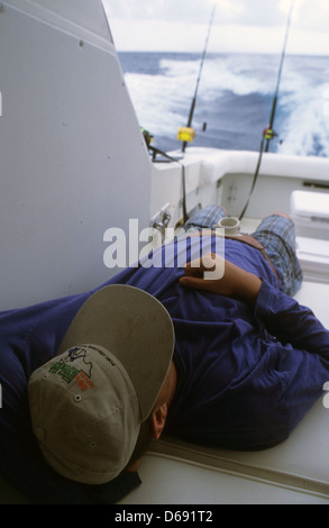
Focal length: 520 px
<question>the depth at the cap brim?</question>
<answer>About 75.7cm.</answer>
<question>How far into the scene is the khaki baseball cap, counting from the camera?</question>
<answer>About 69.0cm.</answer>
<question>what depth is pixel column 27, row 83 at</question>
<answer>About 81.1cm.</answer>
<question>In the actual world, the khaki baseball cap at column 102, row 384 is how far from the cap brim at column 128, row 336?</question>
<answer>About 9.1cm.</answer>
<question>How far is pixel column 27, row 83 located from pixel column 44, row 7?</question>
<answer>About 13.1cm.</answer>
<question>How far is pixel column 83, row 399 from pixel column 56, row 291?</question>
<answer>About 32.3cm.</answer>
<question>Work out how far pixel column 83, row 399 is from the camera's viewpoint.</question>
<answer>About 66.8cm.</answer>
